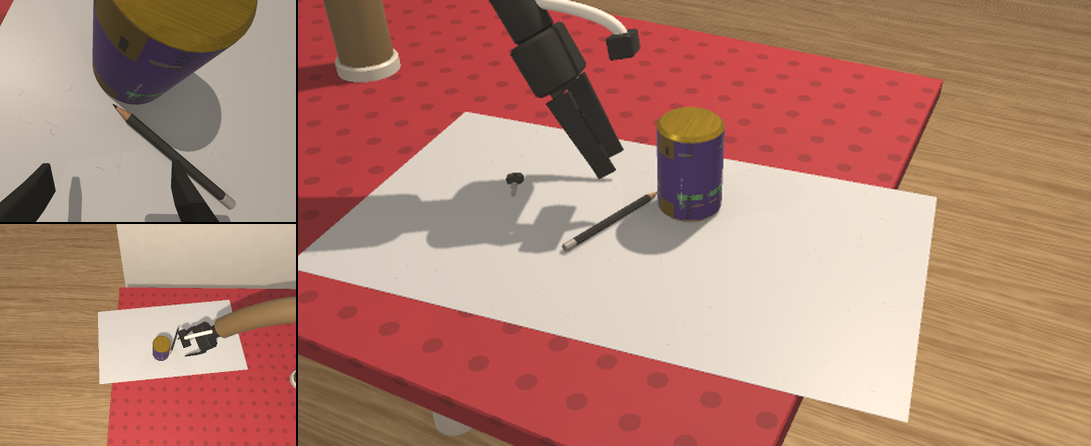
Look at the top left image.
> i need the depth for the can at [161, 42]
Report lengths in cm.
Around 7.0 cm.
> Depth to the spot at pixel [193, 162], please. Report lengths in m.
Around 0.180 m.
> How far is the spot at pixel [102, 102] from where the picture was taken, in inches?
Around 6.5 in.
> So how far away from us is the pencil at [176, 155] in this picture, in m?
Around 0.167 m.
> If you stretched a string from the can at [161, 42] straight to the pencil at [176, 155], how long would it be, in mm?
Around 118 mm.
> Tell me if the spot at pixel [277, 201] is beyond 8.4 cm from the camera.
Yep.
